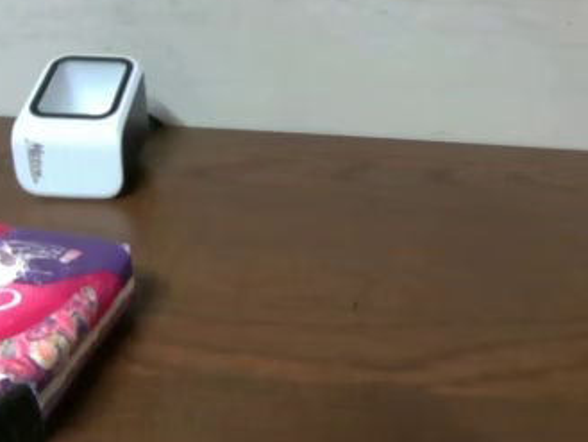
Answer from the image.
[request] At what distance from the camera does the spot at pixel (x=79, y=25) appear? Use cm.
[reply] 57.4
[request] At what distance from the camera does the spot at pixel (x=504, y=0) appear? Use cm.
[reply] 52.7
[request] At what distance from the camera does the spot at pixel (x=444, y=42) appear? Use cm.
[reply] 55.1
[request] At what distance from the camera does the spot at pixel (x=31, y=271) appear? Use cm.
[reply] 30.7
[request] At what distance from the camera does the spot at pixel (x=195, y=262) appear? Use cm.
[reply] 41.8
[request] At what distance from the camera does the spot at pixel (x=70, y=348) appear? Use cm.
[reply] 28.3
